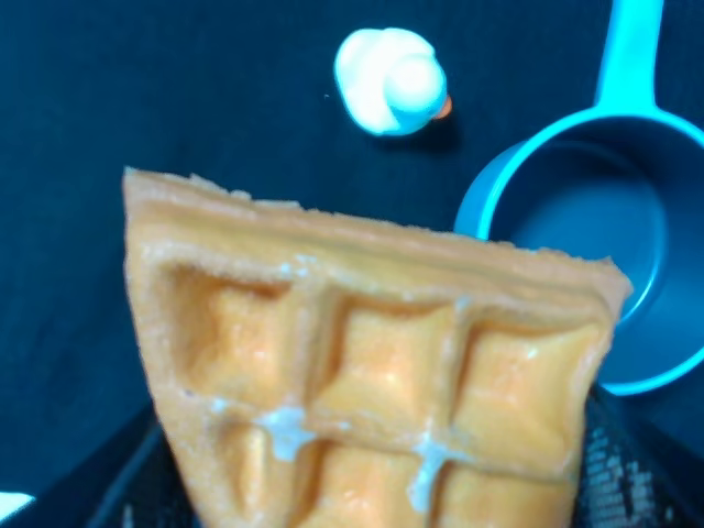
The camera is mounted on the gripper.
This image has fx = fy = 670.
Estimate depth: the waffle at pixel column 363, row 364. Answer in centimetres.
Roughly 10.0 cm.
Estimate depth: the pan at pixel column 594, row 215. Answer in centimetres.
Roughly 32.2 cm.
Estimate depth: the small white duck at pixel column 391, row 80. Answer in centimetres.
Roughly 28.1 cm.
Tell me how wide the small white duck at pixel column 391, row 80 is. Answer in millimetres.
Roughly 44 mm.
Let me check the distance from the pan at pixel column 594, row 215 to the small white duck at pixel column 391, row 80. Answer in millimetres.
Roughly 120 mm.
